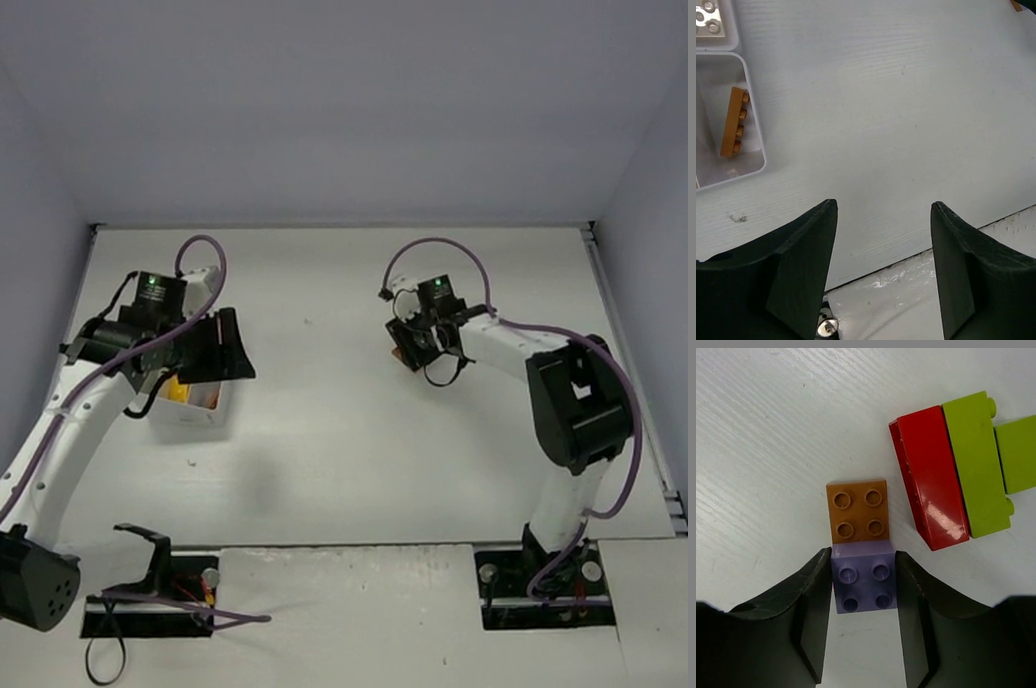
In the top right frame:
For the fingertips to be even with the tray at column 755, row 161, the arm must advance 8.9 cm.
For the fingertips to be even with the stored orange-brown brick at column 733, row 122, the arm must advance 10.9 cm.
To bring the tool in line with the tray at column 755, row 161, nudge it left.
